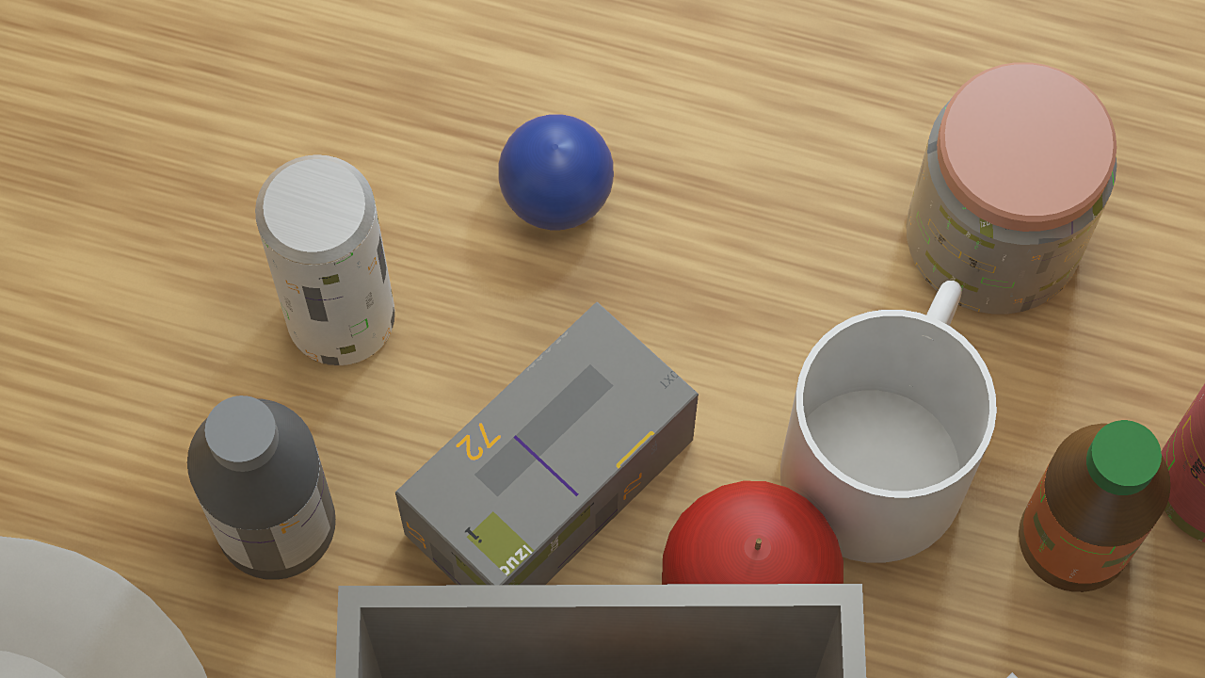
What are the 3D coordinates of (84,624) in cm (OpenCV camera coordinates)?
(-24.0, 13.2, 118.2)

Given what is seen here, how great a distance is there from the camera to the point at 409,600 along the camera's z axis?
97.1cm

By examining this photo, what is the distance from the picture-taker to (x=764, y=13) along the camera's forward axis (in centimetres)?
131.3

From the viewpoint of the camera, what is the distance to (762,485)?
115.5 centimetres

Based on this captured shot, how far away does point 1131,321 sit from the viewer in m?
1.25

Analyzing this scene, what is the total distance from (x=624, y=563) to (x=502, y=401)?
104mm

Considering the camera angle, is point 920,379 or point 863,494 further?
point 920,379

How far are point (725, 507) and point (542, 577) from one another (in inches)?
3.94

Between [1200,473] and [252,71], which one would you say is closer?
[1200,473]

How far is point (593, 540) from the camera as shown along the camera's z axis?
1210mm

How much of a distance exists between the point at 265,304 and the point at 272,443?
17.7 centimetres

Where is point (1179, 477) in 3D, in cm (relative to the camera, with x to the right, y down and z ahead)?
(26.6, 6.4, 117.4)

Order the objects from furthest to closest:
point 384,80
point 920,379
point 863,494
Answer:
point 384,80, point 920,379, point 863,494

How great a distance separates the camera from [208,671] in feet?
3.89

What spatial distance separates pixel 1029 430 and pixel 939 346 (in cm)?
9.8

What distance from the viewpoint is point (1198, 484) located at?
1156mm

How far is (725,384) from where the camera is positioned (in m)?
1.24
